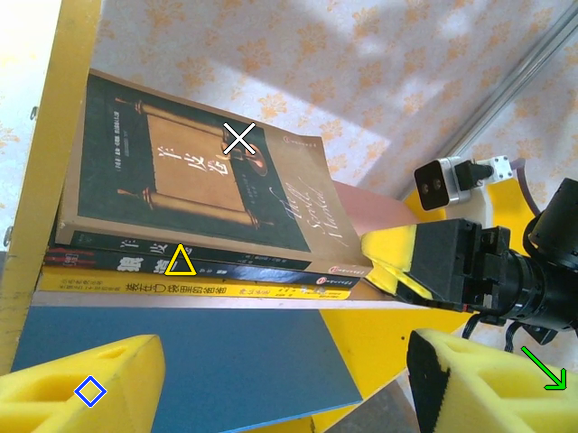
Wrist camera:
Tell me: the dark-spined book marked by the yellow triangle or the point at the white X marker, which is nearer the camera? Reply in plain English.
Pretty sure it's the dark-spined book marked by the yellow triangle.
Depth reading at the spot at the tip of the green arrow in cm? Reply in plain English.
The camera is 6.1 cm from the spot at the tip of the green arrow.
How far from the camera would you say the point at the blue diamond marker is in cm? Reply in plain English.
I'd estimate 6.4 cm.
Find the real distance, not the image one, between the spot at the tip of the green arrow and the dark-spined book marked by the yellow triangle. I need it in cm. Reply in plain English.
About 16.7 cm.
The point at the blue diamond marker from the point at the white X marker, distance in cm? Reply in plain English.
Looks like 24.3 cm.
